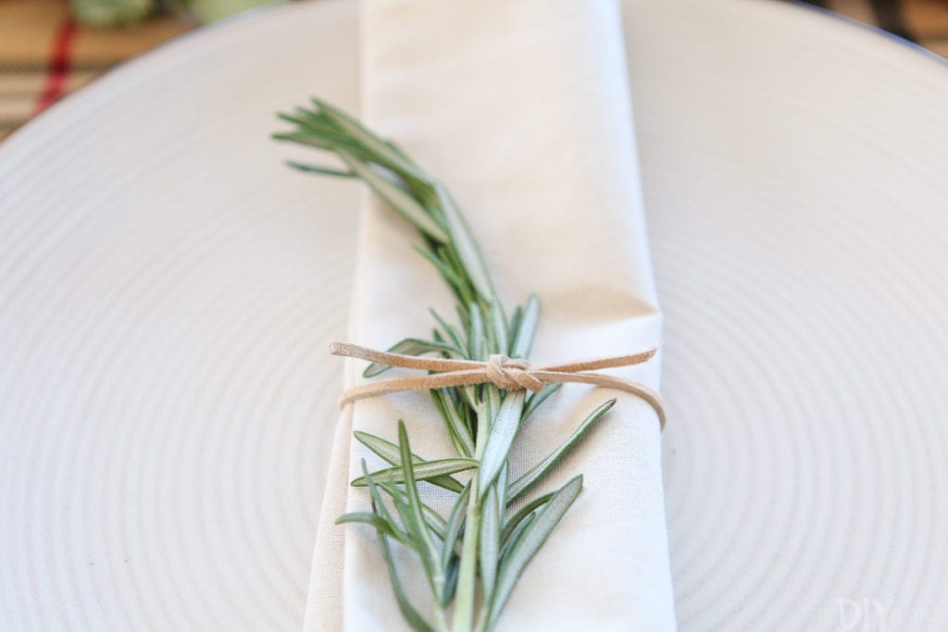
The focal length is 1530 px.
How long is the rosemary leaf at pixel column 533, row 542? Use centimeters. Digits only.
3.6
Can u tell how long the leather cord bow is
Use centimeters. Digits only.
7.6
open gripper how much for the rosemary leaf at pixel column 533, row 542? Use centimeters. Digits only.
0.5
